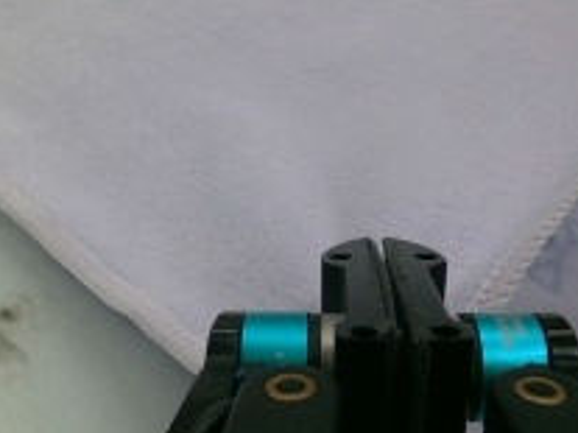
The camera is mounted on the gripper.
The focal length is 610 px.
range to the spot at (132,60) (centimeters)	22.1
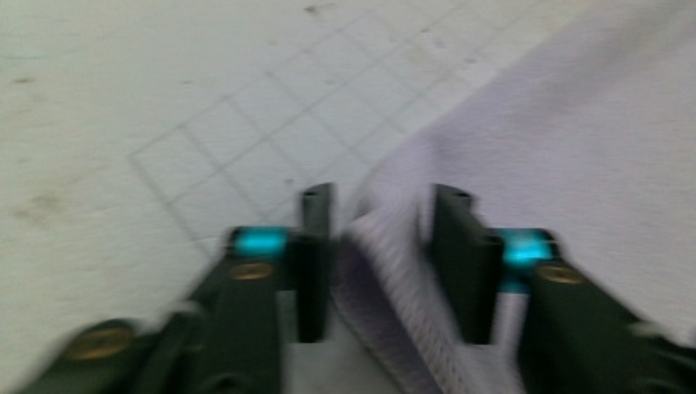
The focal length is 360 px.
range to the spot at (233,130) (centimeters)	12.7
